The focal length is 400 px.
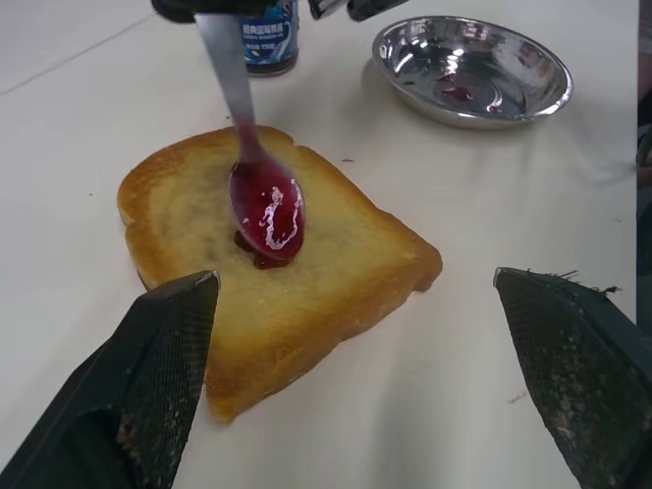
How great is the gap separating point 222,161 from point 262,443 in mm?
136

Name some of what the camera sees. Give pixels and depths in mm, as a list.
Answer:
- spoon (252, 164): 154 mm
- steel plate (474, 71): 311 mm

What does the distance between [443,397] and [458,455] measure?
0.070ft

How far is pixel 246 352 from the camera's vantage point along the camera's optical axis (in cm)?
14.4

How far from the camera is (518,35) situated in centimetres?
30.7

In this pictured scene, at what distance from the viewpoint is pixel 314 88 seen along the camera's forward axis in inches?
11.51

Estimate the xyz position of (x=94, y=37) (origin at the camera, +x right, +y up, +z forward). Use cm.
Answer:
(-18.3, 16.8, 31.7)

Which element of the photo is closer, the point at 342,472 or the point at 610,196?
the point at 342,472

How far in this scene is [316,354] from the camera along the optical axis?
0.155 m

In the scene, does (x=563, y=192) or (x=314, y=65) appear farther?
(x=314, y=65)

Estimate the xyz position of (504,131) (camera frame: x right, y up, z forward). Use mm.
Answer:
(122, 80, 275)

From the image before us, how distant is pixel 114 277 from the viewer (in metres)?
0.186

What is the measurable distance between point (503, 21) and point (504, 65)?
0.108 meters

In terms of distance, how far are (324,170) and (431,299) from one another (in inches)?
3.32

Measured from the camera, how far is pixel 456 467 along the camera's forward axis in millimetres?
146

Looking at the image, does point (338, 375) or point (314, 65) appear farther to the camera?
point (314, 65)

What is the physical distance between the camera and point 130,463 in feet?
0.190

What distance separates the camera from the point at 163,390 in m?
0.067
